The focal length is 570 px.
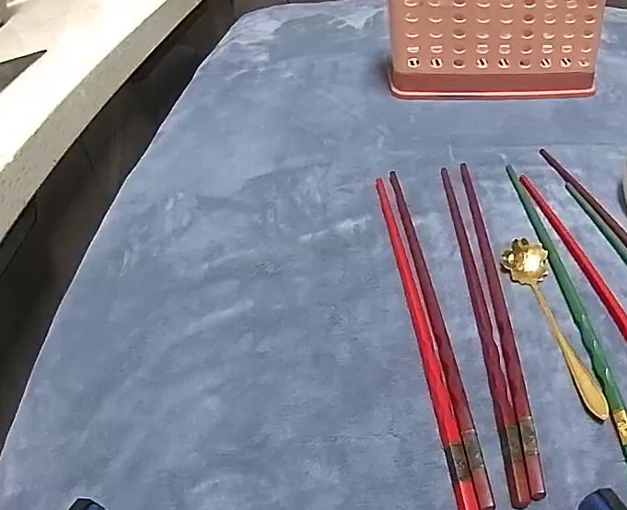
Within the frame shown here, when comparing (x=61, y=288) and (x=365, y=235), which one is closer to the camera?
(x=365, y=235)

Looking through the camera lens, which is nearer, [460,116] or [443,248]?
[443,248]

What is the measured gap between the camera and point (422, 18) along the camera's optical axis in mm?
423

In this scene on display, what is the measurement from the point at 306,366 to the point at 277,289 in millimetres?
59

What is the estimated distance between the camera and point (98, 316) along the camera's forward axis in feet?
1.122

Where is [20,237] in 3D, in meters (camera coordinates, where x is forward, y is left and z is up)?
(0.396, 0.225, 0.020)

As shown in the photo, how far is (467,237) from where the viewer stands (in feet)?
1.115

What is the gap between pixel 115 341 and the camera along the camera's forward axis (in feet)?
1.063

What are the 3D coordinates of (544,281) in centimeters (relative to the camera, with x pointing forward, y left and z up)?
(31.0, -13.4, -1.3)

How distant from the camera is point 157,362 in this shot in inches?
12.11

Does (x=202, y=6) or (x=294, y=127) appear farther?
(x=202, y=6)

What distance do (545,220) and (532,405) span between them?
140mm

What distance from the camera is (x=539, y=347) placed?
278 millimetres

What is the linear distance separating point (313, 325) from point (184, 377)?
0.251ft

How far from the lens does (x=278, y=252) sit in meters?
0.354

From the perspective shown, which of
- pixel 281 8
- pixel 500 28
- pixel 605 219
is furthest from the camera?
pixel 281 8

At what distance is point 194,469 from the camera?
10.15 inches

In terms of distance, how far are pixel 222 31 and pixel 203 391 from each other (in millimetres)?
698

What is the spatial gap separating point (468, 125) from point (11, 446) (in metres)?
0.396

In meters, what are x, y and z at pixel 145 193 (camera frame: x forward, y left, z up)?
(0.429, 0.130, 0.050)

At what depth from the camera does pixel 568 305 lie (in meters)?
0.293

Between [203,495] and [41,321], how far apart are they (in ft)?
0.798

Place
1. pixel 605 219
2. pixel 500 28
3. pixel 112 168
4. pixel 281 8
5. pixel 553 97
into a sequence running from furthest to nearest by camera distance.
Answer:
1. pixel 281 8
2. pixel 112 168
3. pixel 553 97
4. pixel 500 28
5. pixel 605 219
